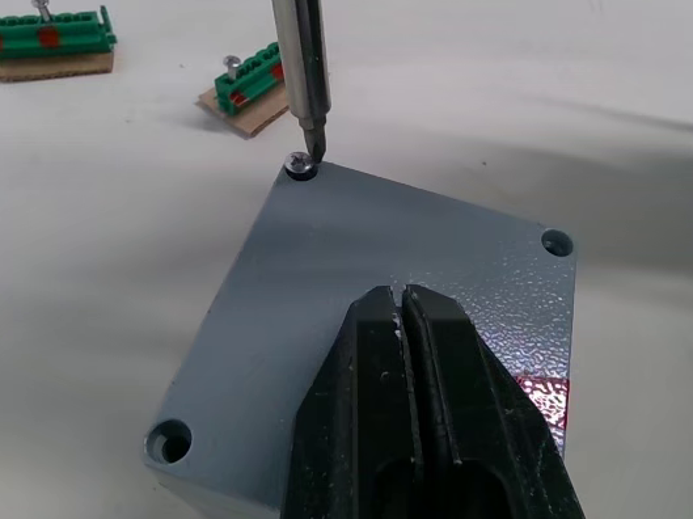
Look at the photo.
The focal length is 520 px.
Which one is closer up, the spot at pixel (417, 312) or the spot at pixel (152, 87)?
the spot at pixel (417, 312)

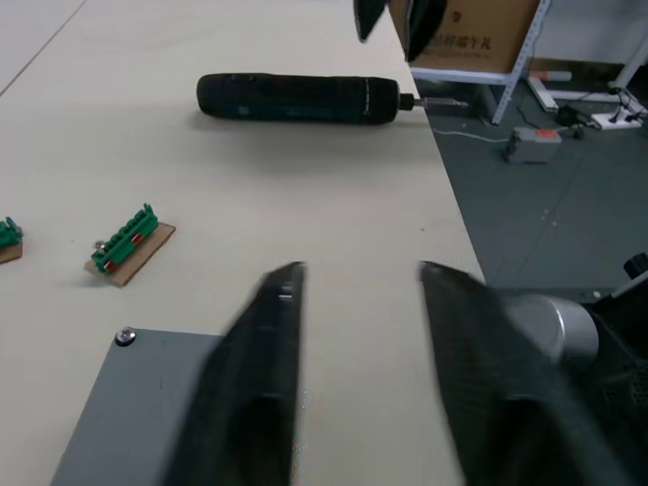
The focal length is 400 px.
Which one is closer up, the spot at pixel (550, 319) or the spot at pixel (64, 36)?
the spot at pixel (550, 319)

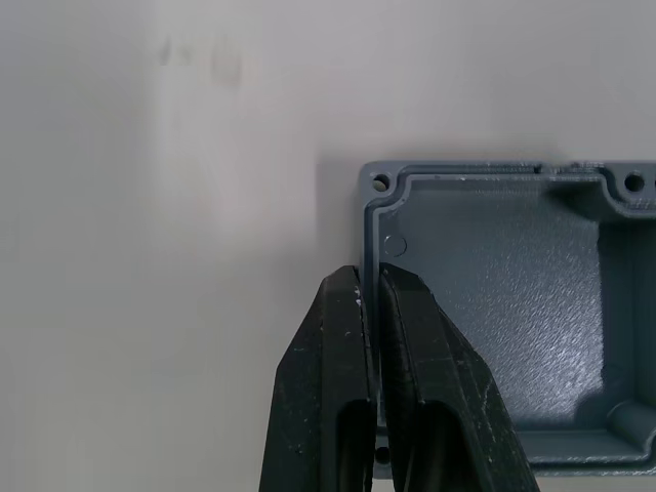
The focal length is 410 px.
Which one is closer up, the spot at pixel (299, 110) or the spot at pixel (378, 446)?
the spot at pixel (378, 446)

